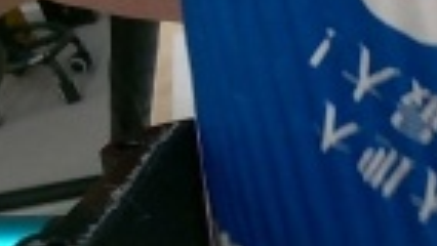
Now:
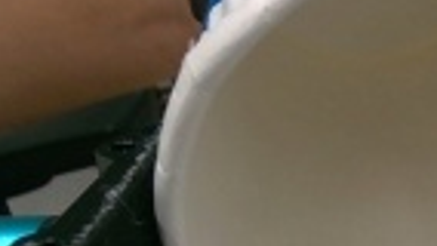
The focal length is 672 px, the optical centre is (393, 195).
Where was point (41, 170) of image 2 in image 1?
out of view
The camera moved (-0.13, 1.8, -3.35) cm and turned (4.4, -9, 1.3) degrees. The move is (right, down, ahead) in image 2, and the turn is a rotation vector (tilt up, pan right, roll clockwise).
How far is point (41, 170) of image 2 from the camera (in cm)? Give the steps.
Match in image 1: out of view, so can't triangulate
Depth ≈ 42.0 cm
